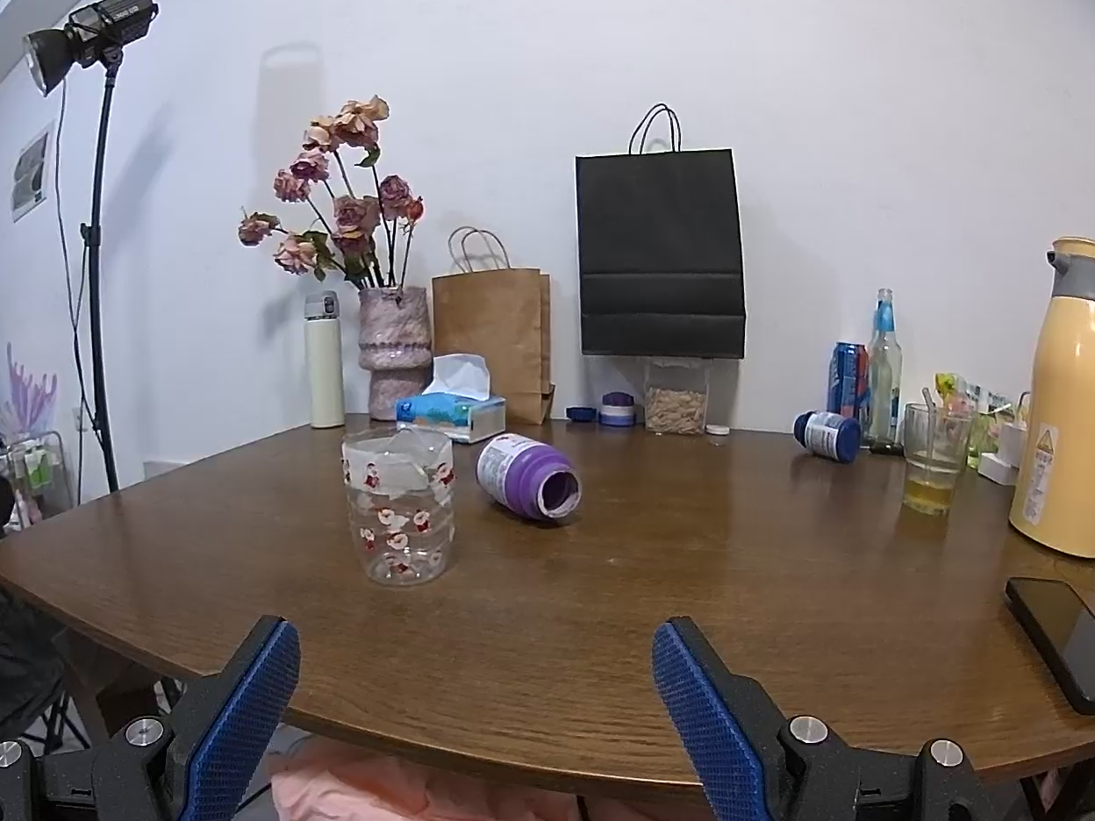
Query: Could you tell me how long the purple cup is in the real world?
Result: Maybe 0.090 m.
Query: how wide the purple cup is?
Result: 0.065 m wide.
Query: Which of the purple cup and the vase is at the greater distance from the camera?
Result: The vase, it's more distant.
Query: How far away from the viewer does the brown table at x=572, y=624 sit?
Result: Roughly 0.290 m from the viewpoint.
